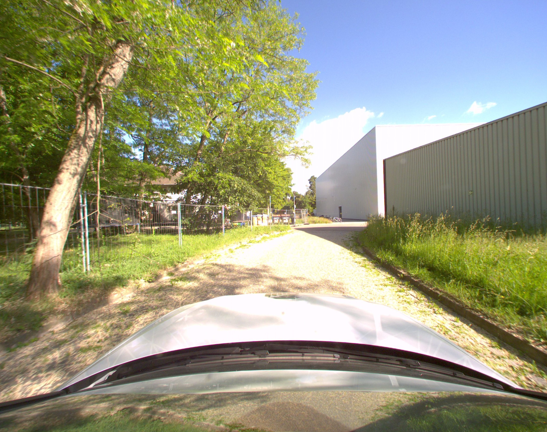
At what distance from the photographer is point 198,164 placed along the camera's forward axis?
1191 centimetres

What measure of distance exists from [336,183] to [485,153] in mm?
44852

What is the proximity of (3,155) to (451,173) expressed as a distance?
1834 cm

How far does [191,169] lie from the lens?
42.1ft

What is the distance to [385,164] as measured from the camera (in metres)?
16.7

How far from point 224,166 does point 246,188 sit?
7.67ft

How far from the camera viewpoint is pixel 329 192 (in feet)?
197

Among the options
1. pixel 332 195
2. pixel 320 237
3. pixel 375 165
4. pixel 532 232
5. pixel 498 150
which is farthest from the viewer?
pixel 332 195

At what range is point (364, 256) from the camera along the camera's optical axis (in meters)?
7.37

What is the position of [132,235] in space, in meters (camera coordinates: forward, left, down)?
(14.96, 9.91, 1.35)

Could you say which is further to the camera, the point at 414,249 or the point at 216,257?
the point at 216,257

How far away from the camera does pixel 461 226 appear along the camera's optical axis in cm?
584

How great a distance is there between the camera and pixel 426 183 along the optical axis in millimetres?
12198

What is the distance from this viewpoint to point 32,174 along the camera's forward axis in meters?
9.06

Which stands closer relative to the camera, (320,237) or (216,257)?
(216,257)

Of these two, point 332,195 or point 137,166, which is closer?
point 137,166

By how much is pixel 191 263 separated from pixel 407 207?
13958 millimetres

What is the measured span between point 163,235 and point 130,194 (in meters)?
5.23

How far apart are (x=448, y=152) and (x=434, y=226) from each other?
7.35 meters

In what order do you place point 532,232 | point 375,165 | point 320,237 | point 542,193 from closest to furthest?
point 532,232, point 542,193, point 320,237, point 375,165

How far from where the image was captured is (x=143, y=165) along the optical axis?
10.1m

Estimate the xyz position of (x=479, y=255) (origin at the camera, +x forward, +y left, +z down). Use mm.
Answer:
(4111, -4155, 783)

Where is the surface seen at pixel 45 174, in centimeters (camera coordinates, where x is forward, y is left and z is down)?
(820, 870, -157)
